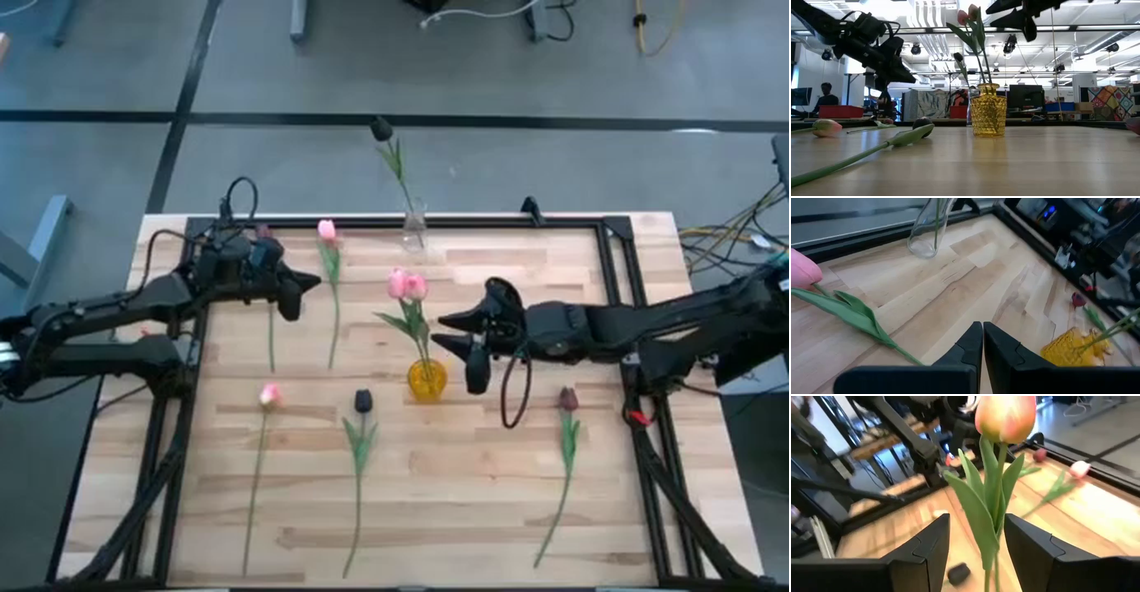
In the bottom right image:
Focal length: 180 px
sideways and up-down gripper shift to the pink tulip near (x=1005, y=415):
Right: 1.9 cm and up: 6.3 cm.
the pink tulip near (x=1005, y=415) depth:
12.7 cm.
